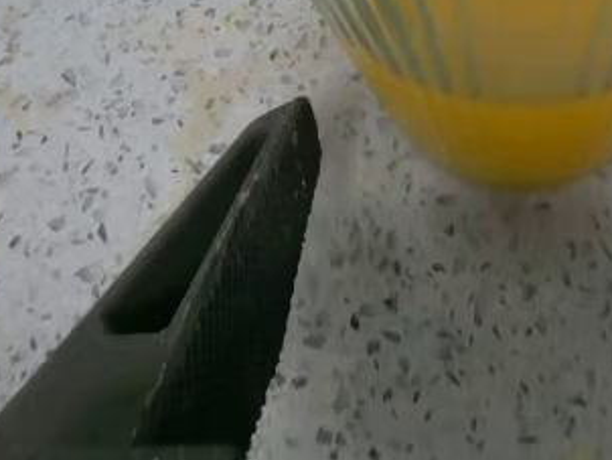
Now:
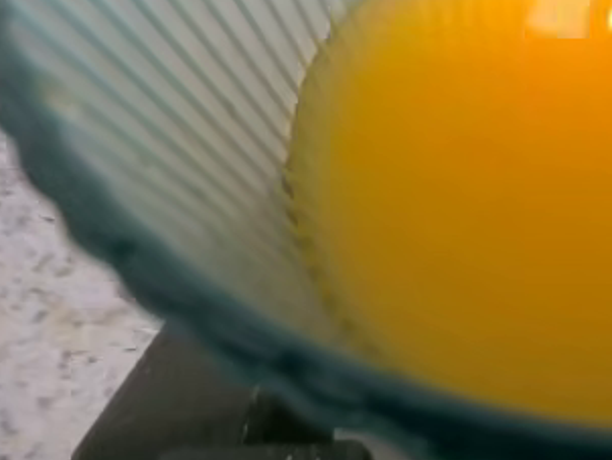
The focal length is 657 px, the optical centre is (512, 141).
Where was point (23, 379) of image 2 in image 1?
out of view
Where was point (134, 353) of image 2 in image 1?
[87, 130]
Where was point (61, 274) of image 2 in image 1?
[4, 62]
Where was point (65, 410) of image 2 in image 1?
[25, 182]
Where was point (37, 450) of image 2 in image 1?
[3, 218]
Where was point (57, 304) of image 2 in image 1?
[4, 90]
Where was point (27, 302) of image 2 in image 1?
out of view
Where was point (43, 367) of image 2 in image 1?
out of view
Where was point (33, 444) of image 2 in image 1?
out of view
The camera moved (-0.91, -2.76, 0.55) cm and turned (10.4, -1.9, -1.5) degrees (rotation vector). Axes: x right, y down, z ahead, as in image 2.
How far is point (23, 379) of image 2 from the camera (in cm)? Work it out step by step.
In image 1: out of view, so can't triangulate
Depth by eye ~ 15.7 cm
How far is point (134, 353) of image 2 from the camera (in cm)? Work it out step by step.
In image 1: (87, 130)
Lens distortion: small
Corrected for the turn = (87, 130) rotated by (-10.4, 1.9, 1.5) degrees = (111, 238)
Disparity in y = 238 - 353 = -115 px
Pixels from centre = 238 - 141 = 97 px
Depth = (focal length * move down - pixels from centre * move ahead) / disparity = (657 * (-2.76) - 97 * 0.55) / (-115) = (-1813.32 - 53.35) / (-115) = -1866.67 / (-115) = 16.2 cm
